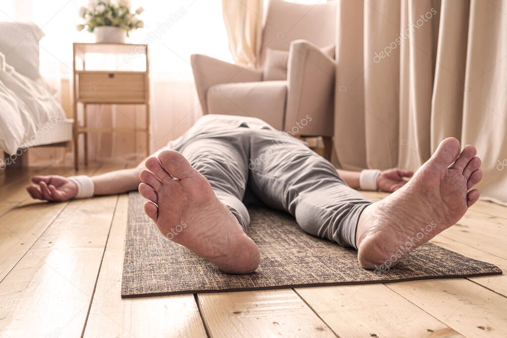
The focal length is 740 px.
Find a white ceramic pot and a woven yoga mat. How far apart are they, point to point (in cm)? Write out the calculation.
White ceramic pot: pixel (109, 35), depth ≈ 327.0 cm
Woven yoga mat: pixel (277, 259), depth ≈ 132.7 cm
Difference in the image plane ≈ 102.0 cm
Depth difference = 327.0 - 132.7 = 194.3 cm
Straight-line distance = √(difference in the image plane² + depth difference²) = √(102.0² + 194.3²) = 219.4 cm
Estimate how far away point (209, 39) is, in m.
3.836
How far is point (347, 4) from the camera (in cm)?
293.2
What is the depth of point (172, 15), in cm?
373.8
